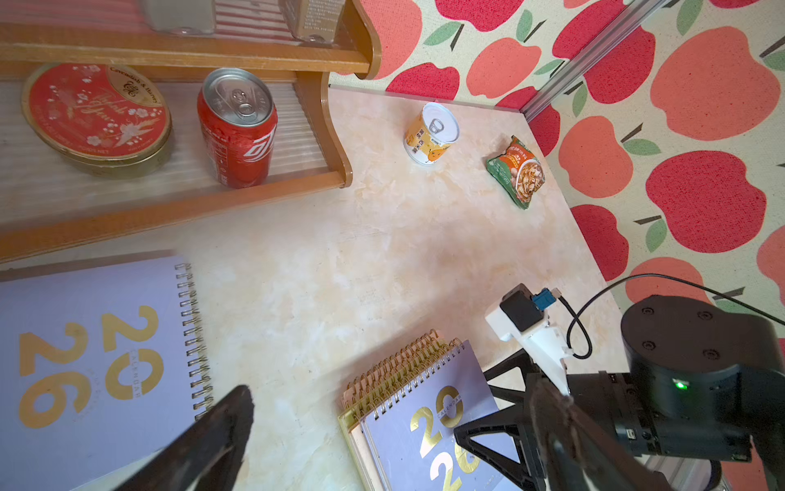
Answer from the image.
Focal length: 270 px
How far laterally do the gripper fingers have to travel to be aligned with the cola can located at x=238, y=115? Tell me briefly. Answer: Maybe 125 mm to the left.
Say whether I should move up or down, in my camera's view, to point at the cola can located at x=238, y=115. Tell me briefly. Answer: Head up to aim at the cola can located at x=238, y=115.
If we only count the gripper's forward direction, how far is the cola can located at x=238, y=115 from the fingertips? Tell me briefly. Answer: Roughly 189 mm ahead of the tips.
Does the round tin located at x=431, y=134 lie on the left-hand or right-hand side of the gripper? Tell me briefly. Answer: The round tin located at x=431, y=134? right.
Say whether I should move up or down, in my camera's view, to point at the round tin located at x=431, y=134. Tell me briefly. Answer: Up from the camera's view.
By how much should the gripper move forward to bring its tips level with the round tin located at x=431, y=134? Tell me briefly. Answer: Approximately 393 mm.
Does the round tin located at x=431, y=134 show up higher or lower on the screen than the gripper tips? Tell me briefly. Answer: The round tin located at x=431, y=134 is higher in the frame.
